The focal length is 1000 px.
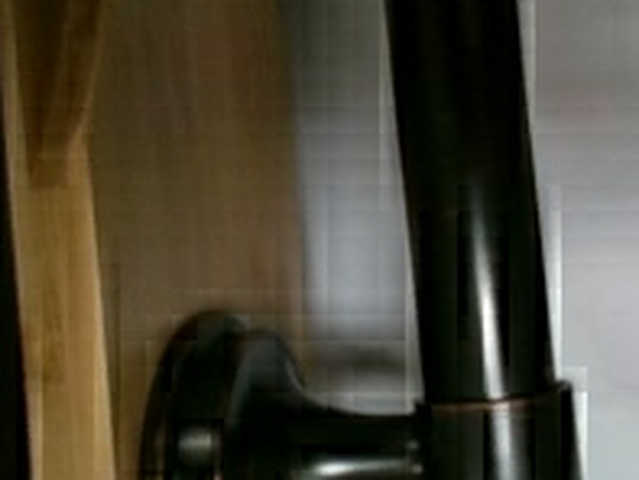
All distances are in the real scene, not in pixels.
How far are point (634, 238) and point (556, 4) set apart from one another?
0.059m

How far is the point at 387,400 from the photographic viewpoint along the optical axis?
0.247m

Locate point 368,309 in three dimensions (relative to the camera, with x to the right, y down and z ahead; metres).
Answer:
(0.012, 0.017, 0.248)

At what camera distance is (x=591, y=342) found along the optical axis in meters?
0.232

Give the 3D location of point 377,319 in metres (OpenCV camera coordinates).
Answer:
(0.014, 0.020, 0.248)

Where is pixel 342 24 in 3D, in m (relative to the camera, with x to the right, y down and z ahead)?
(0.006, -0.054, 0.248)

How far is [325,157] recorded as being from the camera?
0.250 metres

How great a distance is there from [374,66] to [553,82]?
1.74 inches

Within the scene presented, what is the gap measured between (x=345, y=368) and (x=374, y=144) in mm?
56

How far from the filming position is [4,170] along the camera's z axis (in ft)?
0.449

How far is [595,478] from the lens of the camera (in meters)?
0.233

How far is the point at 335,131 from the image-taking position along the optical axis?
0.817 feet

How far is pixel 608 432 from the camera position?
9.11 inches

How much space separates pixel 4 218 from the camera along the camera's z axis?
137 millimetres

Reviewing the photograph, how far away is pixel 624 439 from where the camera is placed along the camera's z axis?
0.755 feet
